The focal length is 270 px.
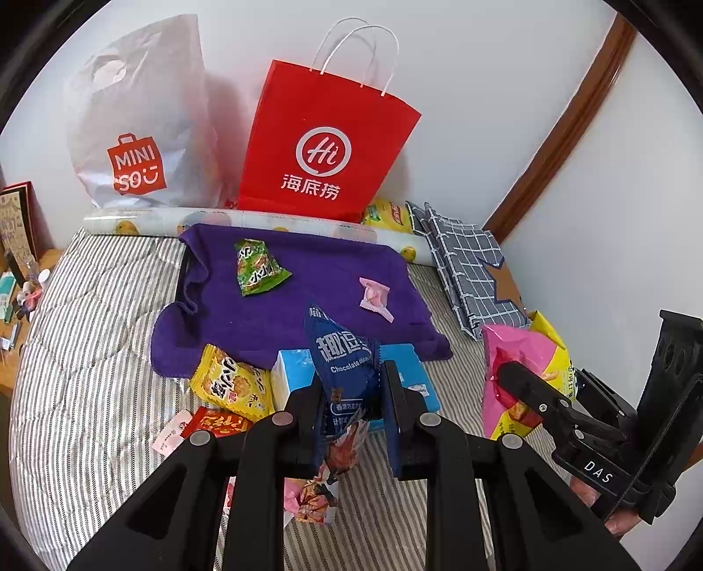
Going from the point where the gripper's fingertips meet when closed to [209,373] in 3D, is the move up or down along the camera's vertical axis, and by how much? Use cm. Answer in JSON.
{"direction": "down", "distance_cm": 3.1}

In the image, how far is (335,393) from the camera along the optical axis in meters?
0.087

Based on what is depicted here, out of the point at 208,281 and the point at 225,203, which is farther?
the point at 225,203

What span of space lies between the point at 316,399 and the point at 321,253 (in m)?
0.360

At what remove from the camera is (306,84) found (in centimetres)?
27.3

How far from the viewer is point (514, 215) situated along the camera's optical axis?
66.7 centimetres

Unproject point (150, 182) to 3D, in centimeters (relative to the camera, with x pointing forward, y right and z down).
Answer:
(27.1, -28.9, -16.3)

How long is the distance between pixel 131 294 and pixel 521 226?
89.1 cm

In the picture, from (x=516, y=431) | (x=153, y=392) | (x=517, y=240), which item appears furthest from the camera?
(x=517, y=240)

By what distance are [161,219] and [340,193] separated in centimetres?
29.0

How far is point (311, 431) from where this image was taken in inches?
2.78

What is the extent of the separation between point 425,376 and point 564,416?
7.09 inches

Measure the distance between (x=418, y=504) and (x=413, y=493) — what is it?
0.015m

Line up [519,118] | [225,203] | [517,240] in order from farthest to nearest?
[517,240] > [519,118] > [225,203]

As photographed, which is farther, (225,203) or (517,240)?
(517,240)

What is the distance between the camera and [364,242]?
45.5 centimetres

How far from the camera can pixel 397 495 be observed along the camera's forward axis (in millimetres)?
226

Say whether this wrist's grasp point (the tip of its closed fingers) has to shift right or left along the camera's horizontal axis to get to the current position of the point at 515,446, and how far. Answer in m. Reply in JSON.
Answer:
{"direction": "right", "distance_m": 0.044}

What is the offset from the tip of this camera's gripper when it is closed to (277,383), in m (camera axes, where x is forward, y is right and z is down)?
(0.109, -0.075, 0.045)

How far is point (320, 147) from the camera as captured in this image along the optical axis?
1.171 ft

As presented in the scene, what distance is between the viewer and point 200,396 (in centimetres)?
21.5

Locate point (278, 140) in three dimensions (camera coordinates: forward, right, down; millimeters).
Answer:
(333, -113, -230)

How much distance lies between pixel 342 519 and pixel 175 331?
0.241 meters

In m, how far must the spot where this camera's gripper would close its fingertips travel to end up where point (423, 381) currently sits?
0.169

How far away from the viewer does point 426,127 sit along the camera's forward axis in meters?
0.464

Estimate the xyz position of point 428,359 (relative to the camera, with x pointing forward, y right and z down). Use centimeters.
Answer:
(37.4, 10.4, 8.7)

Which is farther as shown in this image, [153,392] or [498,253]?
[498,253]
